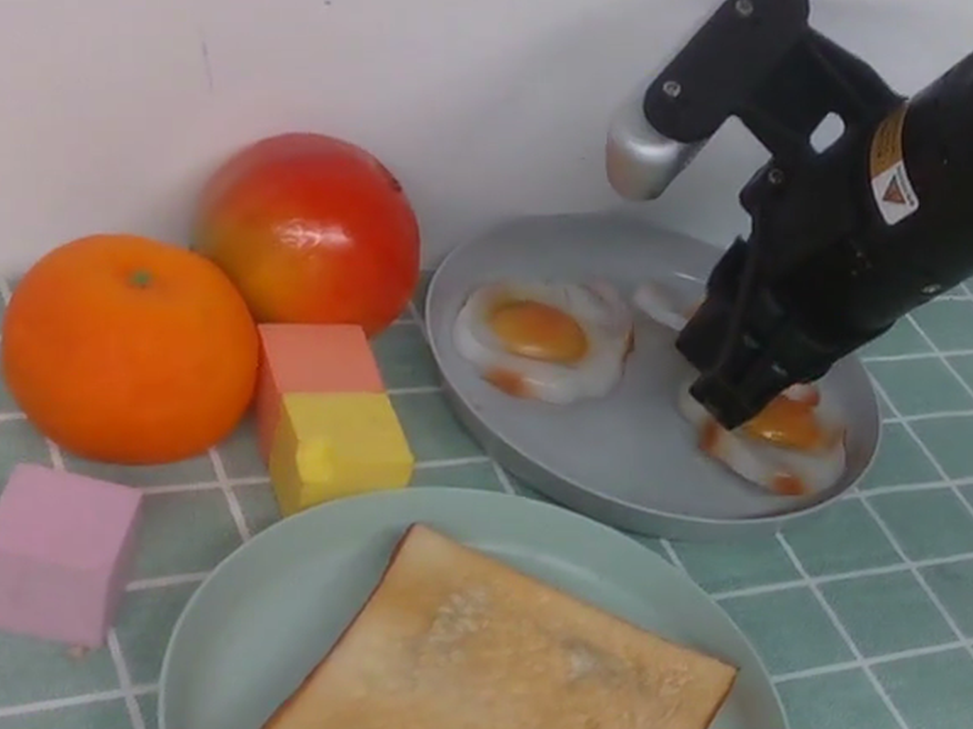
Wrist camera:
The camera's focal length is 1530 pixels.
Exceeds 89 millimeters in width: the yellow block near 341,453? No
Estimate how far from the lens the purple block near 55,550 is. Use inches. 16.4 inches
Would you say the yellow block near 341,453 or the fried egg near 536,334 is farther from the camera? The fried egg
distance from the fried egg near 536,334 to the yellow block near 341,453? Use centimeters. 13.9 centimeters
